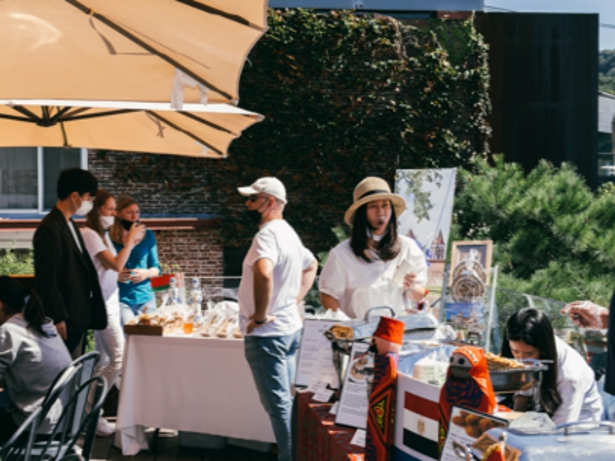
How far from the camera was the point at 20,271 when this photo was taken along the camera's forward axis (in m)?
9.13

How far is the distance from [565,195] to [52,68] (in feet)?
14.5

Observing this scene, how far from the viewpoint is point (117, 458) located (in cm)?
567

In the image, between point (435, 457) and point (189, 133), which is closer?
point (435, 457)

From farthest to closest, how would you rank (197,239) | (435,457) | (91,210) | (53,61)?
1. (197,239)
2. (91,210)
3. (53,61)
4. (435,457)

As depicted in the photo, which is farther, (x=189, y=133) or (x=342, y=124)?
(x=342, y=124)

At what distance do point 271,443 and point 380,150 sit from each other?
6.78 meters

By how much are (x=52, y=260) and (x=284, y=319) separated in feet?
4.53

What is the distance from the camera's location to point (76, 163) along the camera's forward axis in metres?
11.5

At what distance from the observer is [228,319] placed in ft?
19.4

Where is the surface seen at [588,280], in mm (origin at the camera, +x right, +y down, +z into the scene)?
(1990, 357, 6317)

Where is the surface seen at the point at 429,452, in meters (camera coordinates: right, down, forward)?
(0.31, 0.56, 2.22)

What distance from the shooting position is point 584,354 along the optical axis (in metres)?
3.81

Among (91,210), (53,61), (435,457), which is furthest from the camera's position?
(91,210)

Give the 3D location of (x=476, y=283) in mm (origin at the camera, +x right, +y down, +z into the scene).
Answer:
(686, 217, 3598)

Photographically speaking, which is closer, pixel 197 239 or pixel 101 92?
pixel 101 92

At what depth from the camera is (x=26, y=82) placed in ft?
14.0

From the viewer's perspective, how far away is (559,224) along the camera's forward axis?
270 inches

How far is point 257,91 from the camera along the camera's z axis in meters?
11.6

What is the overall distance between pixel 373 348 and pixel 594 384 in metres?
0.84

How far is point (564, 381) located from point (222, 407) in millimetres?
3094

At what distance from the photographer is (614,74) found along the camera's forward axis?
1547 inches

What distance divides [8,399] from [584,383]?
2684mm
